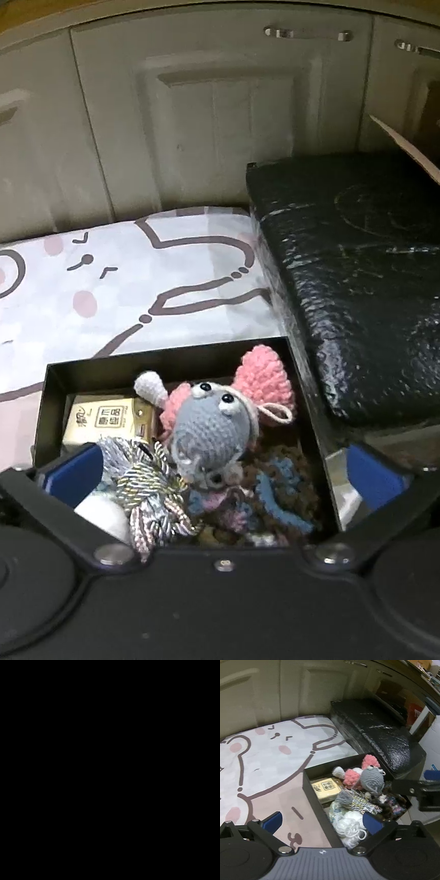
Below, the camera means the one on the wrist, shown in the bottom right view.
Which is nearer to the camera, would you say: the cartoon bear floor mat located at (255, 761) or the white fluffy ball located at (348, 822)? white fluffy ball
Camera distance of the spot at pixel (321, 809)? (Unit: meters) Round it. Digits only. 0.21
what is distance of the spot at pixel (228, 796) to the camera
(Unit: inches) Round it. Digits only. 9
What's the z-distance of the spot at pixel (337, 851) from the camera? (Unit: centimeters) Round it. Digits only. 6
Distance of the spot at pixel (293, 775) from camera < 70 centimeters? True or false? True.
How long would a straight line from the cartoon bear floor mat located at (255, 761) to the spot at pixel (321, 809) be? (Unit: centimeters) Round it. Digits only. 24
